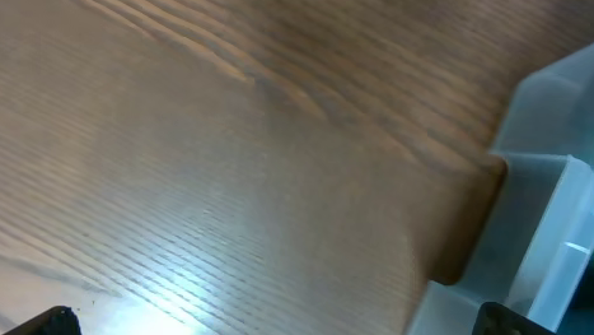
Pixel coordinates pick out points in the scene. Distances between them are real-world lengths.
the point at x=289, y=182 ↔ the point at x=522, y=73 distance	19 centimetres
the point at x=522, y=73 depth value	32 centimetres
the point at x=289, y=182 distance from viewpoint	30 centimetres
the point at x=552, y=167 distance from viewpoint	24 centimetres
